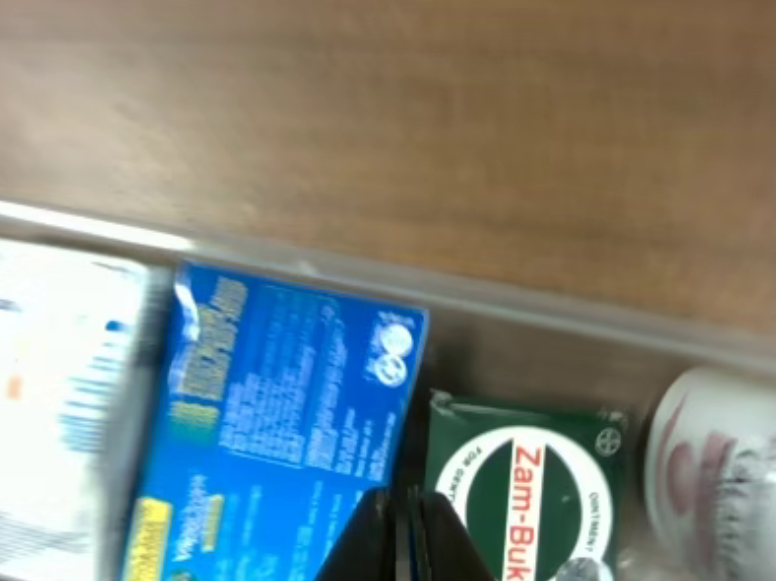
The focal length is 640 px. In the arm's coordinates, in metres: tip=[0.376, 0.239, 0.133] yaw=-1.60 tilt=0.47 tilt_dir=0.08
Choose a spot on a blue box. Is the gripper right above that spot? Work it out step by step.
Blue box: pixel (290, 371)
Where the gripper would land: (436, 408)
Offset right in the image: about -0.046 m
Offset up in the image: about 0.011 m
Image right, in the arm's axes = (cos(yaw), sin(yaw)) = (cos(-1.60), sin(-1.60)) = (-0.029, -1.000)
Image up, in the arm's axes = (-sin(yaw), cos(yaw)) = (1.000, -0.029)
Move = offset right * image right + offset up * image up = -0.046 * (-0.029, -1.000) + 0.011 * (1.000, -0.029) = (0.012, 0.046) m
New position = tip + move = (0.376, 0.239) + (0.012, 0.046) = (0.388, 0.285) m
Distance to move = sqrt(0.012^2 + 0.046^2) = 0.048 m
Lined up (within 0.02 m)? 0.048 >= 0.02, so no
